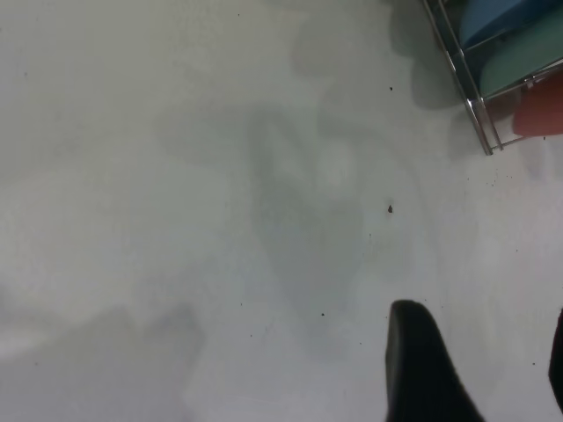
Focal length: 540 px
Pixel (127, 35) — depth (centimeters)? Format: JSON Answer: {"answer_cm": 24.5}
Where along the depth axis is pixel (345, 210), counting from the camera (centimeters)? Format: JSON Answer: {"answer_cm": 30.6}
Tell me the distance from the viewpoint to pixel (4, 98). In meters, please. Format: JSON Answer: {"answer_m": 0.210}
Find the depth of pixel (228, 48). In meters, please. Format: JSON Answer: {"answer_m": 0.276}
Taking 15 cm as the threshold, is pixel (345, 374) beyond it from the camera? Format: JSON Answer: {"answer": true}
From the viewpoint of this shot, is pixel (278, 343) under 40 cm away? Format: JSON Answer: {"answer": true}
